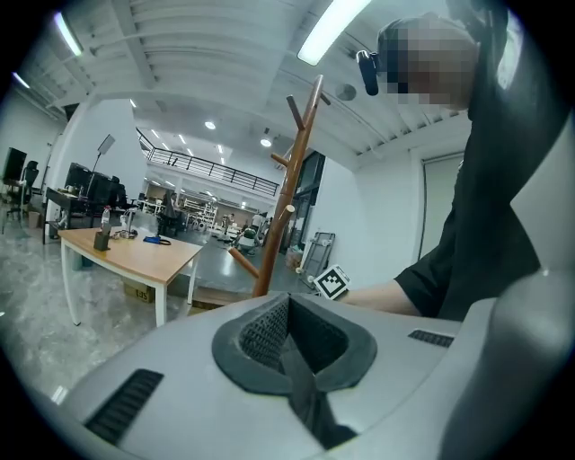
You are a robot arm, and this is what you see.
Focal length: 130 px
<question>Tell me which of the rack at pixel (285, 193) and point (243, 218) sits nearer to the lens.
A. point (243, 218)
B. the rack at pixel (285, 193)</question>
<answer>B</answer>
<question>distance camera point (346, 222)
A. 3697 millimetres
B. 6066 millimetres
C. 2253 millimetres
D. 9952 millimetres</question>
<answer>C</answer>
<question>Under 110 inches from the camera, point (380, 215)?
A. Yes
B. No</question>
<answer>A</answer>
